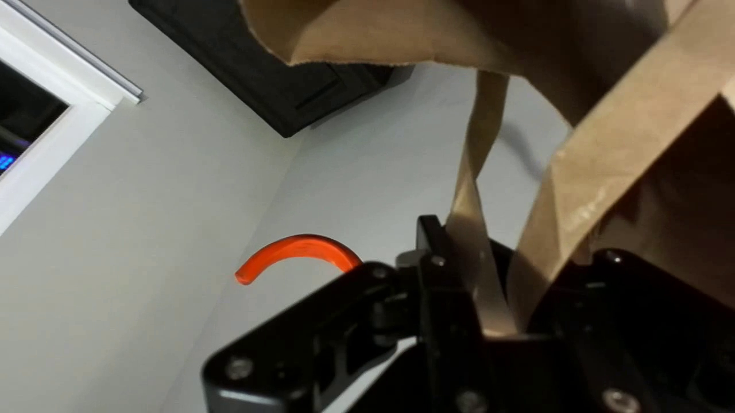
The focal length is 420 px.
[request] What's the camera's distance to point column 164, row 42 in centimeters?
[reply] 141 cm.
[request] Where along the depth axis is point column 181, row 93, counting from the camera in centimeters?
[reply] 142 cm.
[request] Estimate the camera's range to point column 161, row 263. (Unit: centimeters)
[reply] 128 cm.
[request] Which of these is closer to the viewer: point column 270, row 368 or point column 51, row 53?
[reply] Point column 270, row 368.
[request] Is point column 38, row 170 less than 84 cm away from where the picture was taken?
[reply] No.
